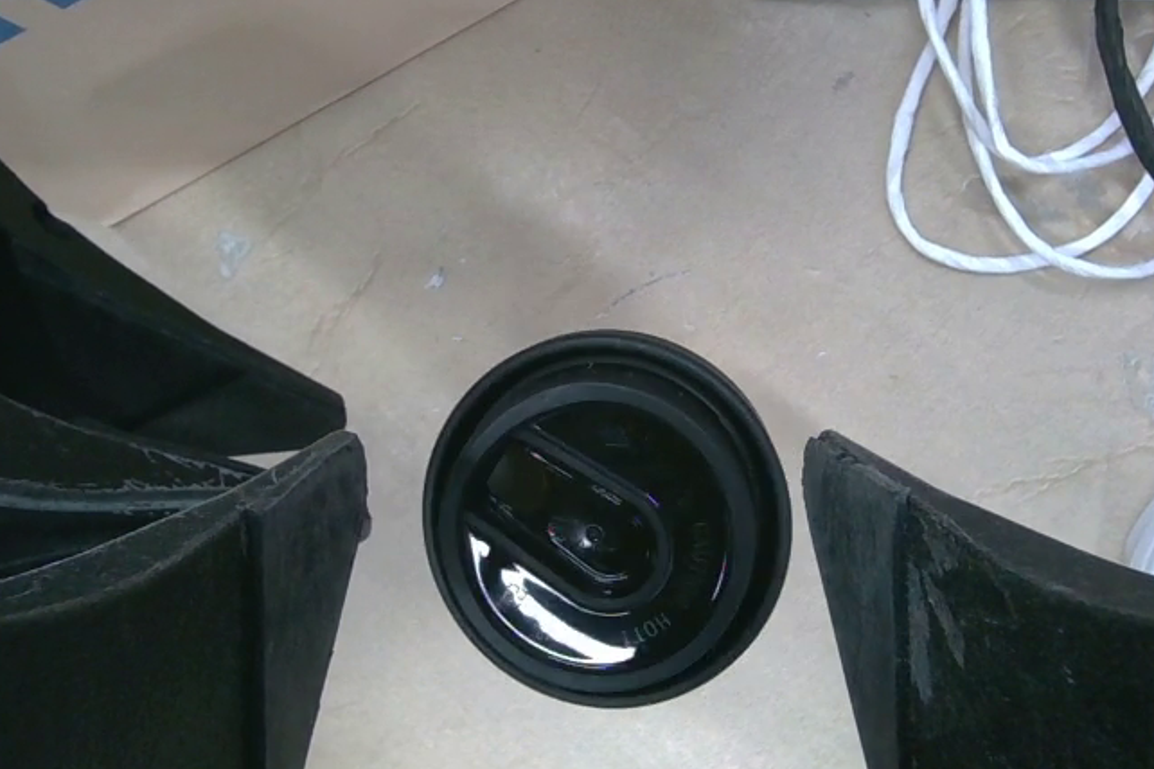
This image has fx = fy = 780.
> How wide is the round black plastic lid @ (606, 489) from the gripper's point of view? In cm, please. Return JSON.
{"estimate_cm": 8.2}
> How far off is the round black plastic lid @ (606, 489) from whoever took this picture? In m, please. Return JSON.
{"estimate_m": 0.169}
